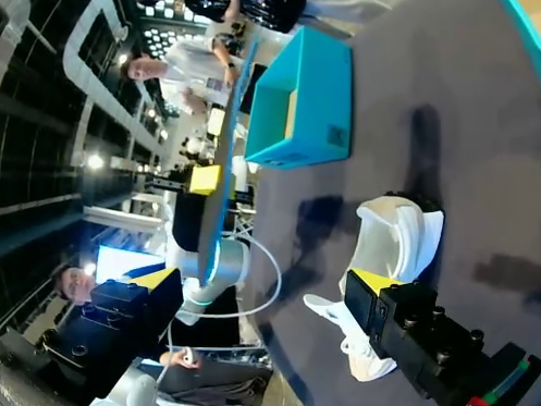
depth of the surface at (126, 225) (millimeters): 5136
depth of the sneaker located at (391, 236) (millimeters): 265
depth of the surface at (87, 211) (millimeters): 4775
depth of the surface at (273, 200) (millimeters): 831
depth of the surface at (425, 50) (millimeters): 259
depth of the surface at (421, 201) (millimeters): 286
